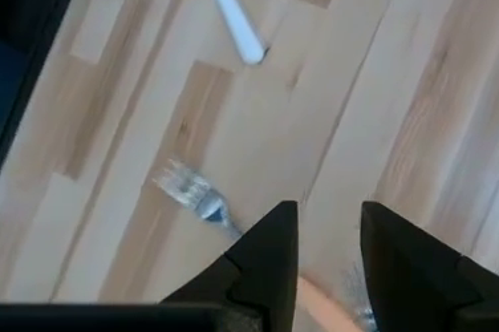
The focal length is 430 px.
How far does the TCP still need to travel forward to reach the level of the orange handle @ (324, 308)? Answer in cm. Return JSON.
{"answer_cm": 15.1}

